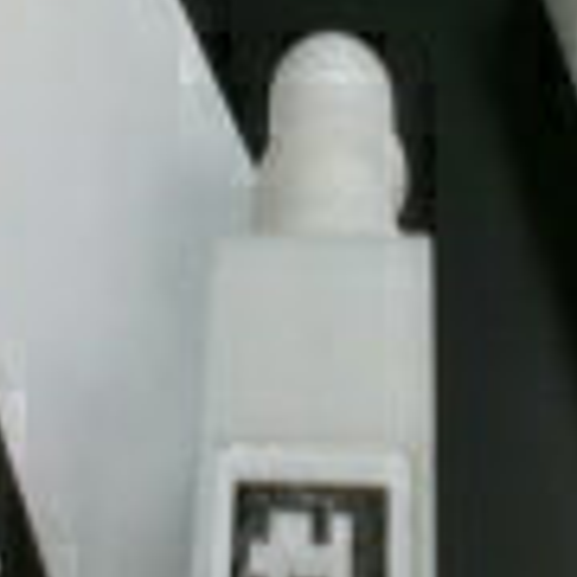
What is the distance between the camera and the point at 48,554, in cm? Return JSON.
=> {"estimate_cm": 16}
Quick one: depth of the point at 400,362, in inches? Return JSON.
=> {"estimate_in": 5}
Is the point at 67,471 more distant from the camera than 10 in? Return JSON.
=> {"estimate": false}
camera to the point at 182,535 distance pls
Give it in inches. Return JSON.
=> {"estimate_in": 6}
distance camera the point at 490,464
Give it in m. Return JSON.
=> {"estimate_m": 0.16}
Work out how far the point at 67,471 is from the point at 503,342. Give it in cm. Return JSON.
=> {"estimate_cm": 7}
